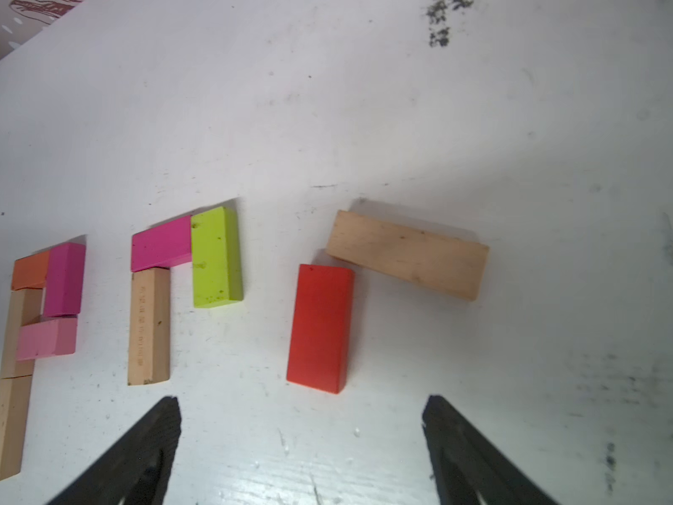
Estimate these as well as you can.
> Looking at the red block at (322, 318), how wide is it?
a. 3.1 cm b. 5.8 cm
a.
